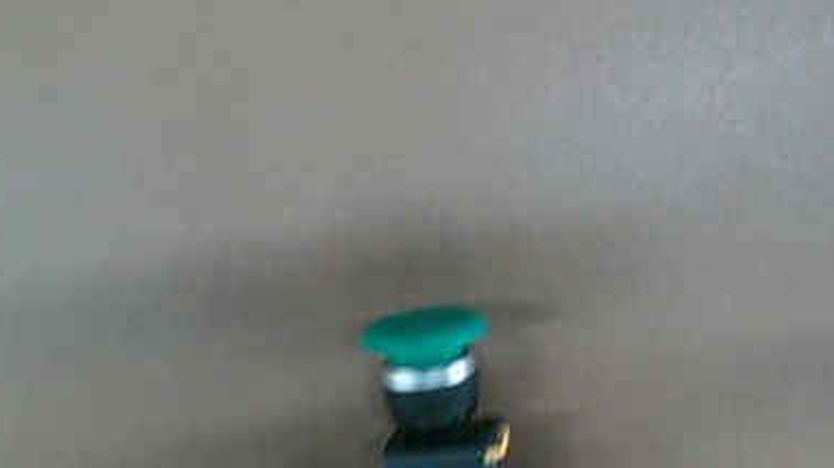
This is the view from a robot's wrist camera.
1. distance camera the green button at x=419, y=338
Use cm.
I'd say 25.7cm.
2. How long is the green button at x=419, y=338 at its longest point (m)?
It measures roughly 0.035m.
